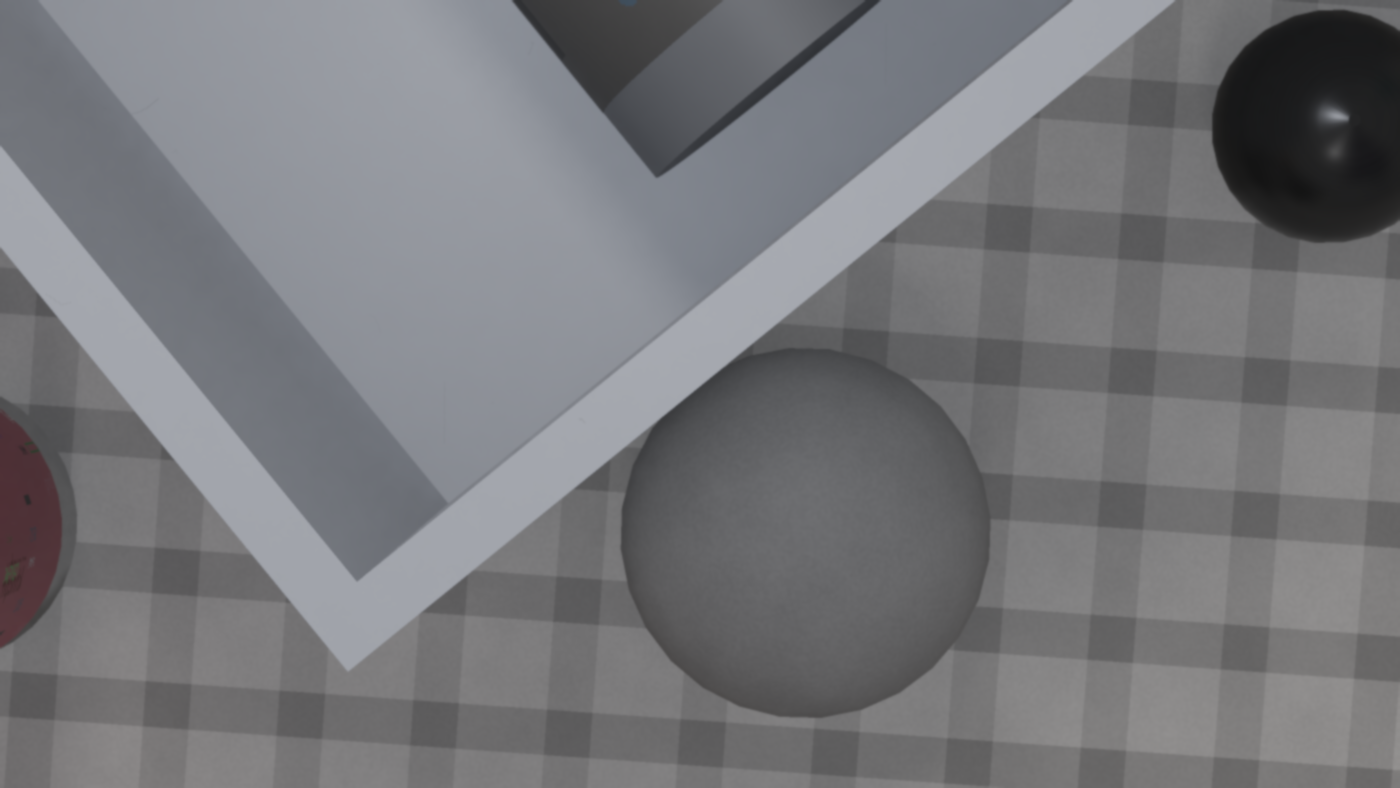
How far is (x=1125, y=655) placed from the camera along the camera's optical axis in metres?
0.600

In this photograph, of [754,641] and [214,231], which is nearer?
[754,641]

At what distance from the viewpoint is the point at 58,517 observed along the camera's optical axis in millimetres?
580

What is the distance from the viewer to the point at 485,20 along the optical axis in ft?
1.944

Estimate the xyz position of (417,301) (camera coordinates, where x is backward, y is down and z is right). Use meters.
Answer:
(-0.594, -0.018, -0.054)

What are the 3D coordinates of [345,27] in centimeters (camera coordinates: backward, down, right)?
(-59.2, -6.9, -6.7)

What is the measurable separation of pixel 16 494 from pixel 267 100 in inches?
3.67

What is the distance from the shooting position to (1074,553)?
23.59 inches

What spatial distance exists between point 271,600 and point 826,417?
0.125 metres

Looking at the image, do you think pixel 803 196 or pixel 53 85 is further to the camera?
pixel 803 196

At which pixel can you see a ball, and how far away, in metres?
(1314, 126), 0.555 metres

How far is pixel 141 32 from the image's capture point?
592 millimetres

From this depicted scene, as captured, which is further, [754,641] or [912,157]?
[754,641]

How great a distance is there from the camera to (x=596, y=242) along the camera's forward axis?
59.4 centimetres

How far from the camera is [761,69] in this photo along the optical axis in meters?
0.531

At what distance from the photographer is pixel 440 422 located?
1.951 feet

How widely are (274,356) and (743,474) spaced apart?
82 millimetres

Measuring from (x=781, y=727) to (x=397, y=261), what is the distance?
115mm
